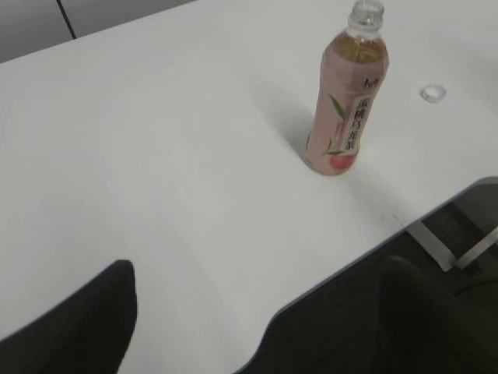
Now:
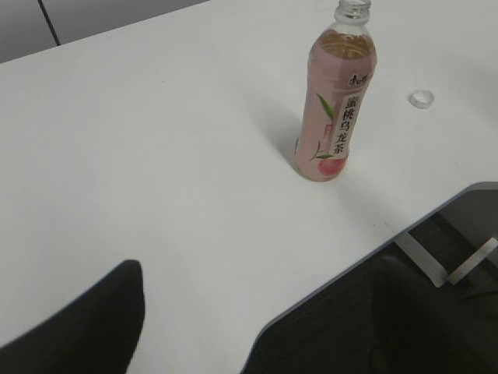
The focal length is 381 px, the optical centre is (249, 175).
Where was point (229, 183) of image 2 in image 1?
[243, 177]
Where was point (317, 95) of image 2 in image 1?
[330, 96]
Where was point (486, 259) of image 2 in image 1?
[494, 244]
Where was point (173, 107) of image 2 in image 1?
[188, 102]
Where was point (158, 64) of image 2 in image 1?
[173, 58]
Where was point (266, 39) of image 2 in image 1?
[279, 31]
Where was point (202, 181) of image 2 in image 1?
[218, 175]
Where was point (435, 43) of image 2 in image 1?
[448, 34]
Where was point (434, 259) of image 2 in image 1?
[443, 245]
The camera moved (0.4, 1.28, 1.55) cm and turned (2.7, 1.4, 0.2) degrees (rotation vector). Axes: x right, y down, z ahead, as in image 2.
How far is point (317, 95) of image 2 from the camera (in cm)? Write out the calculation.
In image 1: (330, 96)
Lens distortion: small
Without the rotation = (330, 96) rotated by (-2.7, -1.4, -0.2) degrees = (319, 115)
Parallax in y = 115 − 95 = 20 px
Pixels from centre = 115 − 175 = -60 px
Depth = (focal length × move down − pixels from centre × move ahead) ÷ parallax = (381 × 1.28 − (-60) × 1.55) ÷ 20 = (487.68 − (-93)) ÷ 20 = 580.68 ÷ 20 = 29.0 cm
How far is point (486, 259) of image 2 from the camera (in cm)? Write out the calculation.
In image 1: (494, 244)
Lens distortion: small
Without the rotation = (494, 244) rotated by (-2.7, -1.4, -0.2) degrees = (484, 261)
Parallax in x = 484 − 486 = -2 px, too small to triangulate
Estimated depth ≈ 104.3 cm
